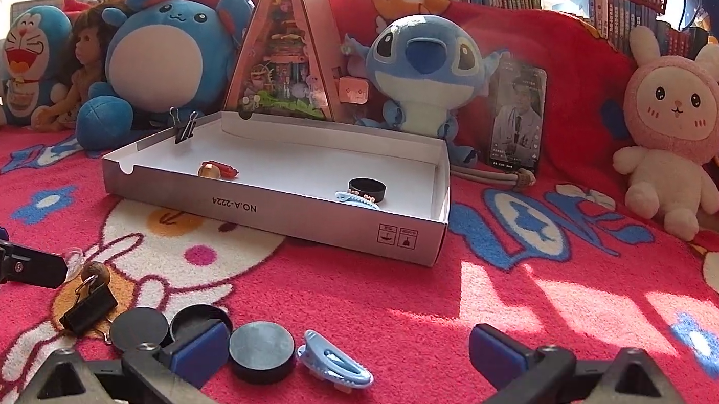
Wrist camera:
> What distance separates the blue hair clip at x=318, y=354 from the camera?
It's roughly 17.0 centimetres from the lens.
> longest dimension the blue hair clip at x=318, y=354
That's around 3.4 centimetres.
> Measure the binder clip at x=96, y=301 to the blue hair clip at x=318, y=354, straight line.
Straight line: 12.9 centimetres.
